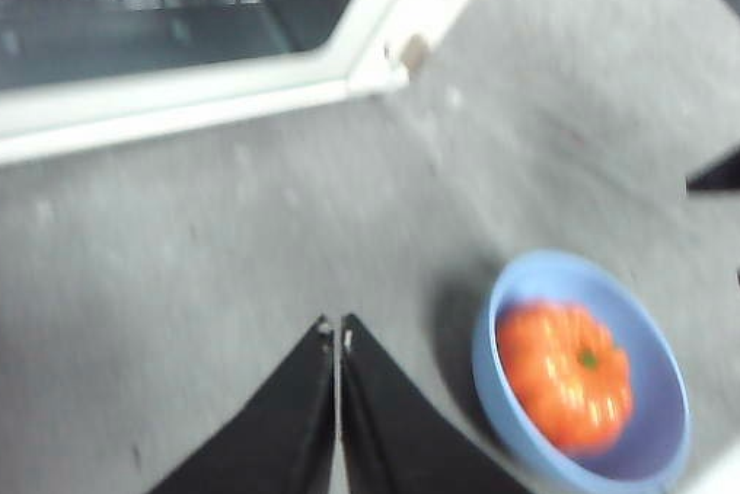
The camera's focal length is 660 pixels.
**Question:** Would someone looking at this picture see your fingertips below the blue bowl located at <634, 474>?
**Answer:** no

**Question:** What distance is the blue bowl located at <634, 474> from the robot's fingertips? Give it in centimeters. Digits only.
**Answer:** 32.0

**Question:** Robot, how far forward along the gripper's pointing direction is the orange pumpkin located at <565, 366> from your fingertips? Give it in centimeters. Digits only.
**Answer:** 20.2

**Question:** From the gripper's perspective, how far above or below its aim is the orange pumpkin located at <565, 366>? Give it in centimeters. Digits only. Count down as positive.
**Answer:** +15.6

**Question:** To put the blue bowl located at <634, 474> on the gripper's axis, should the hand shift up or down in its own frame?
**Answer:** down

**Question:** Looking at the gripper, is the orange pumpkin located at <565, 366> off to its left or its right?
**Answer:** right

